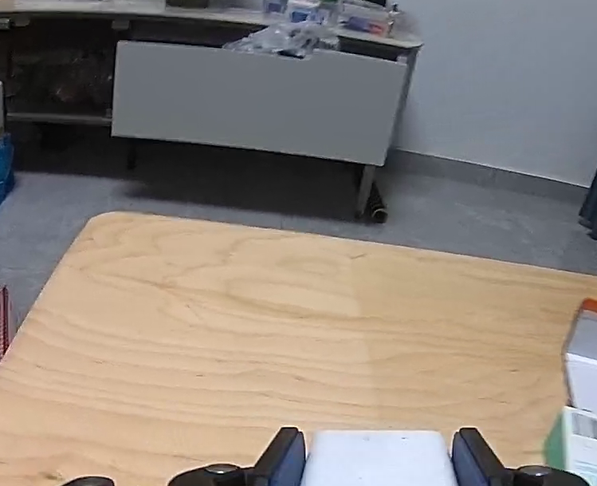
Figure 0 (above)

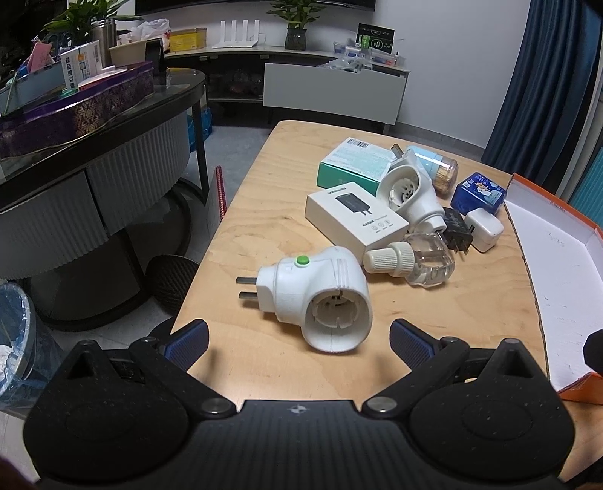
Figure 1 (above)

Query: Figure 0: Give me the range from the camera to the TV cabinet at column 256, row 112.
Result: 119.2 cm.
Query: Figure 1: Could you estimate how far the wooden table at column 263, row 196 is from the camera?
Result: 28.4 cm.
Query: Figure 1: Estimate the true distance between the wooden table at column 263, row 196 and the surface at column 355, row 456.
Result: 26.6 cm.
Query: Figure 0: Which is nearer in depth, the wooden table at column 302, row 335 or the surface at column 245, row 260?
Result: The wooden table at column 302, row 335.
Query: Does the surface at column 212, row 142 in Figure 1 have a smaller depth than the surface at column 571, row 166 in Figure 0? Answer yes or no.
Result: Yes.
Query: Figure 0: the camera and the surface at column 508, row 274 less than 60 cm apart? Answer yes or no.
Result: Yes.
